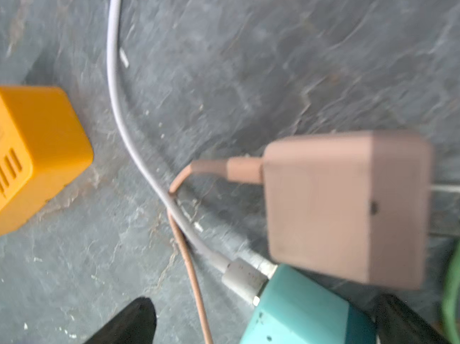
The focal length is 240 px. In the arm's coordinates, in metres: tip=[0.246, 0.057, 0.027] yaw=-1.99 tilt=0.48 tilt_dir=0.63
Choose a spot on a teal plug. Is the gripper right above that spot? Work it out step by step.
Teal plug: pixel (303, 332)
Where the gripper would land: (262, 307)
Error right in the image ≈ 0.018 m
Error up in the image ≈ -0.001 m
Image right, in the arm's axes = (cos(yaw), sin(yaw)) = (cos(-1.99), sin(-1.99)) = (-0.407, -0.913)
Image up, in the arm's axes = (-sin(yaw), cos(yaw)) = (0.913, -0.407)
Move = error right × image right + error up × image up = 0.018 × (-0.407, -0.913) + (-0.001) × (0.913, -0.407) = (-0.008, -0.016) m
Goal = tip + move = (0.246, 0.057) + (-0.008, -0.016) = (0.238, 0.041) m
Length of the move = √((-0.008)² + (-0.016)²) = 0.018 m
Lined up (within 0.02 m)? 0.018 < 0.02, so yes
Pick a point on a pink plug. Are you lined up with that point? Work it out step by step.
Pink plug: pixel (347, 207)
Where the gripper would land: (262, 307)
Error right in the image ≈ 0.030 m
Error up in the image ≈ 0.046 m
Image right, in the arm's axes = (cos(yaw), sin(yaw)) = (cos(-1.99), sin(-1.99)) = (-0.407, -0.913)
Image up, in the arm's axes = (-sin(yaw), cos(yaw)) = (0.913, -0.407)
Move = error right × image right + error up × image up = 0.030 × (-0.407, -0.913) + 0.046 × (0.913, -0.407) = (0.030, -0.046) m
Goal = tip + move = (0.246, 0.057) + (0.030, -0.046) = (0.276, 0.011) m
Length of the move = √(0.030² + (-0.046)²) = 0.055 m
Lined up (within 0.02 m)? 0.055 ≥ 0.02, so no
